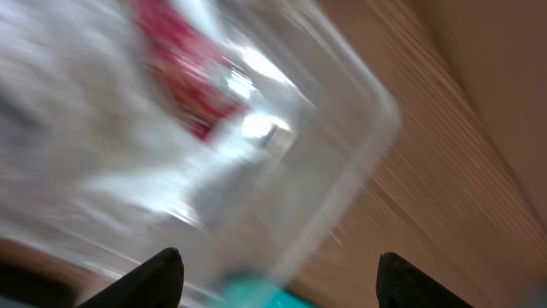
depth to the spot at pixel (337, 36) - 296 millimeters
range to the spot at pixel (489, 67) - 315 millimeters
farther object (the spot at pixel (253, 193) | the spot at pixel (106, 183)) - the spot at pixel (253, 193)
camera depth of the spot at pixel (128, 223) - 260 millimeters
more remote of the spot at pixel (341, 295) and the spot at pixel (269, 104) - the spot at pixel (341, 295)
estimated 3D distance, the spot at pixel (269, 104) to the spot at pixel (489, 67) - 240 millimeters
